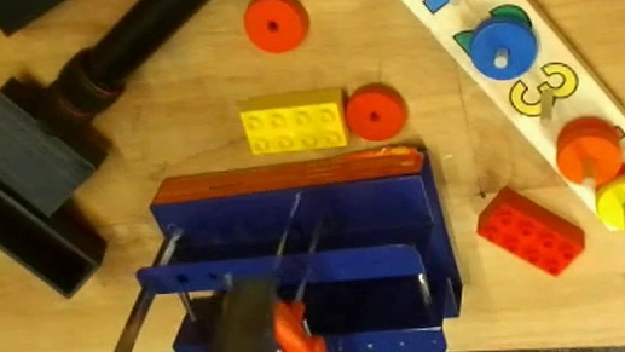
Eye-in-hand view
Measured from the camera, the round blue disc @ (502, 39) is 49.5 centimetres away.
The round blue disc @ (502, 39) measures 3.8 centimetres across.
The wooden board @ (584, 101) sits 52.0 centimetres from the camera.
